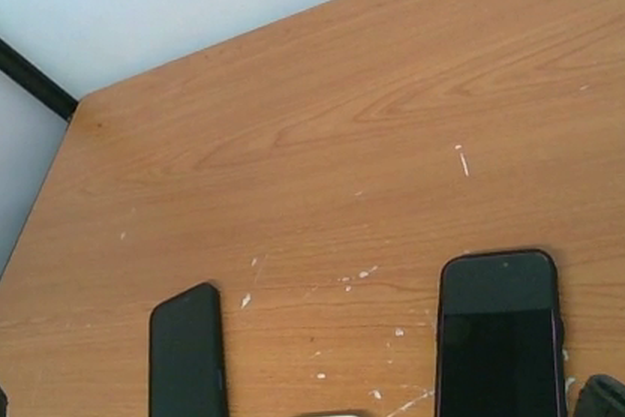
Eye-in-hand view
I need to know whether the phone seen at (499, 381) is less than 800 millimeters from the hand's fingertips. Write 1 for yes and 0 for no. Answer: 1
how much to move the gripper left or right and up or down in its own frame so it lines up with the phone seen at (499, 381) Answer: 129 millimeters to the right, then 194 millimeters down
